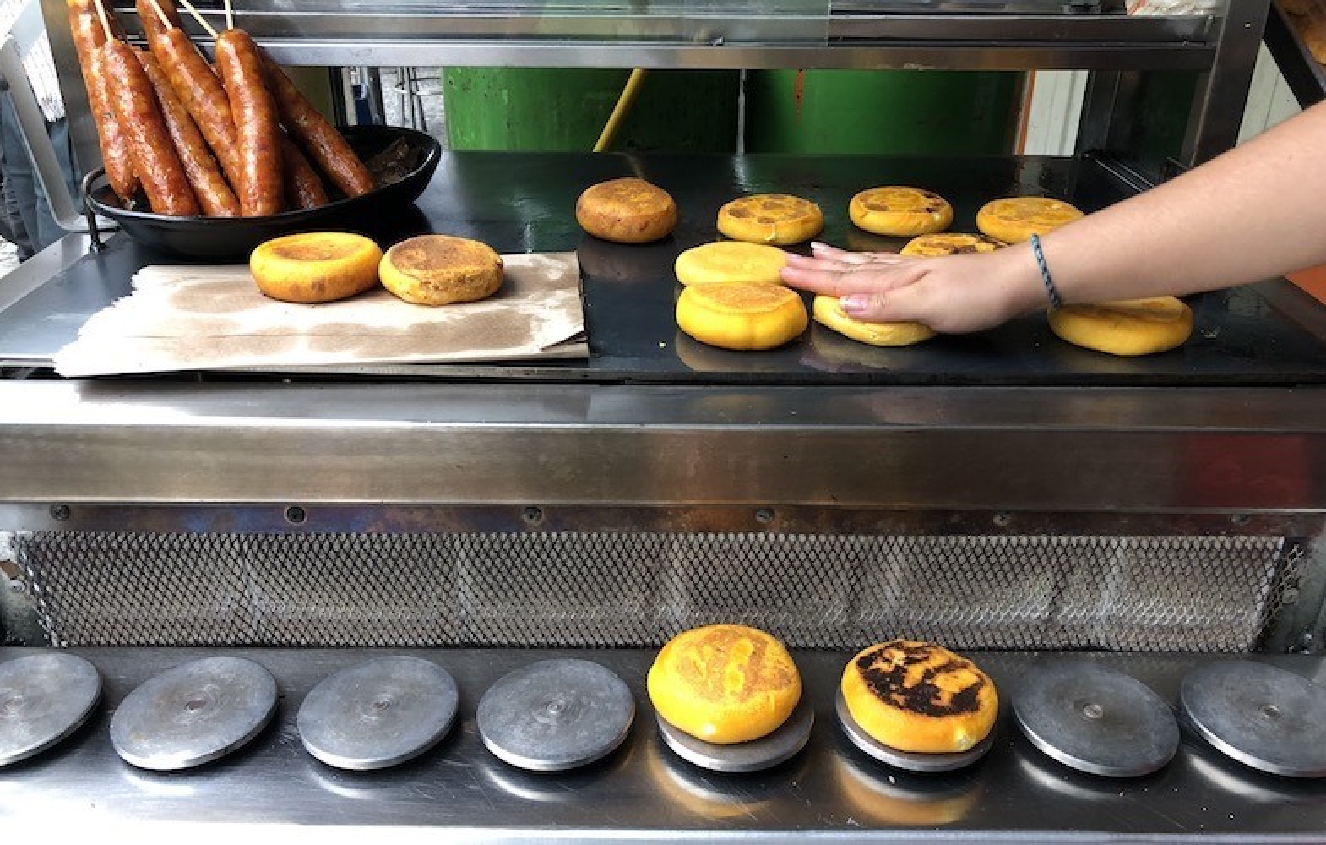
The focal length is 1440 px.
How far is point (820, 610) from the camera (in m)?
1.001
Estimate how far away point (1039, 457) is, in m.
0.905
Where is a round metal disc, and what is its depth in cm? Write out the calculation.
Position in the image: (1095, 719)
Edges: (1014, 692), (1178, 747)
Span in pixels = sqrt((1178 - 1014)^2 + (747 - 692)^2) = 173 px
Actual span: about 10.7 cm
Depth = focal length * actual span / span in pixels = 1440 * 10.7 / 173 = 89.1 cm
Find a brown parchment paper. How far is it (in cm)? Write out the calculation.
Position in the image: (323, 328)
Edges: (59, 354), (581, 313)
Span in pixels = sqrt((581 - 59)^2 + (354 - 313)^2) = 524 px
Actual span: about 34.7 cm
Depth = focal length * actual span / span in pixels = 1440 * 34.7 / 524 = 95.4 cm
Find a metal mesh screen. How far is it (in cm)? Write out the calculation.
Position in the image: (654, 594)
Edges: (36, 594), (1293, 583)
Span in pixels = sqrt((1293 - 36)^2 + (594 - 583)^2) = 1257 px
Actual span: about 86.3 cm
Depth = focal length * actual span / span in pixels = 1440 * 86.3 / 1257 = 98.9 cm
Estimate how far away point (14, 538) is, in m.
0.953
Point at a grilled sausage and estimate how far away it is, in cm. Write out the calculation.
Position in the image: (252, 124)
Edges: (235, 29), (267, 213)
Span in pixels = sqrt((267 - 235)^2 + (213 - 29)^2) = 187 px
Actual span: about 13.6 cm
Depth = focal length * actual span / span in pixels = 1440 * 13.6 / 187 = 104.7 cm
